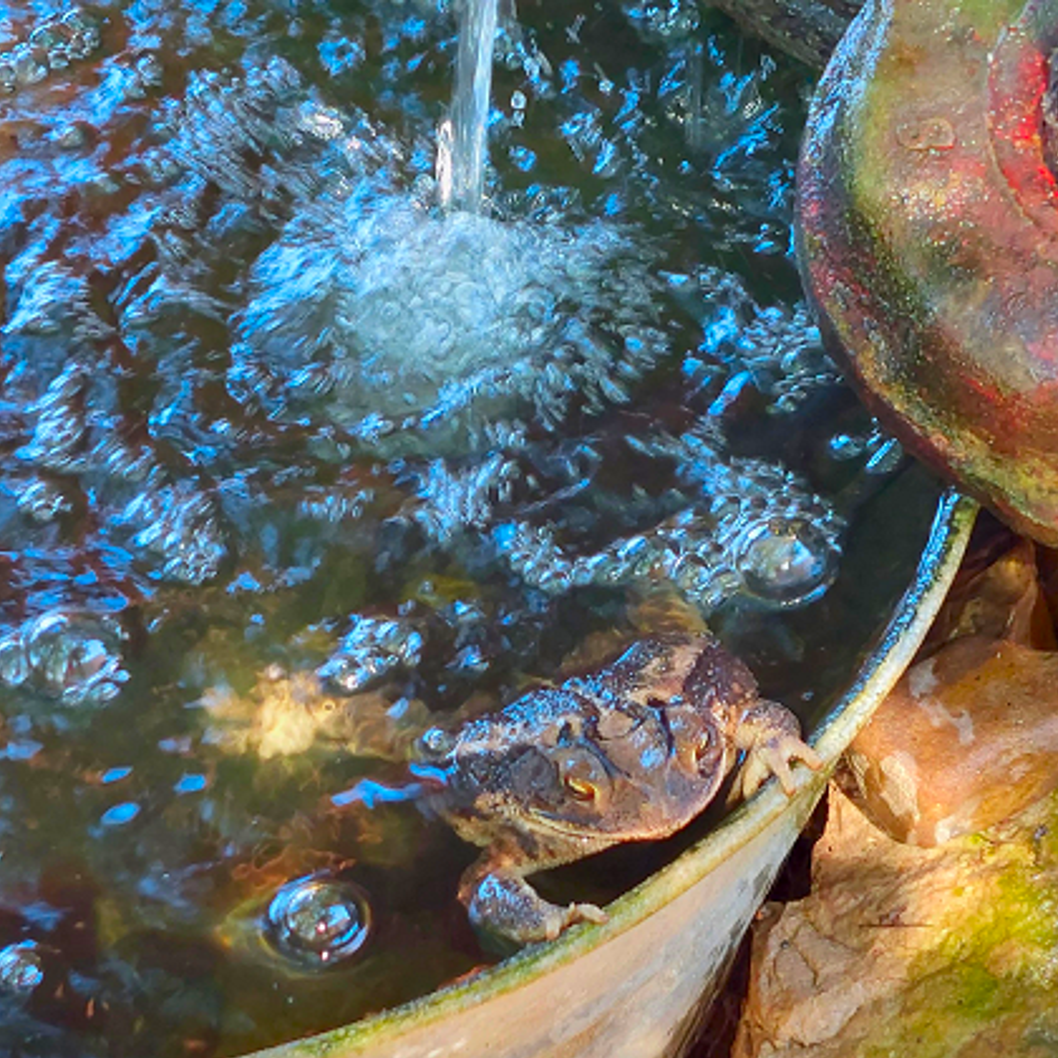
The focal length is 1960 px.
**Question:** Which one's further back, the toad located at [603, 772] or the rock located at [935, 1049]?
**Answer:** That would be the rock.

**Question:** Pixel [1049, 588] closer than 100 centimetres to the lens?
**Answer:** Yes

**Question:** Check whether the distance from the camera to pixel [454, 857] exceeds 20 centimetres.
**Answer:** Yes

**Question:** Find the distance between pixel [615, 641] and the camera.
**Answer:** Its depth is about 50.3 centimetres.

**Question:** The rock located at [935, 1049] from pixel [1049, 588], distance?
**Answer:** It comes to 15.9 centimetres.

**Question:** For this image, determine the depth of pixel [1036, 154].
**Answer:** Looks like 44.1 centimetres.

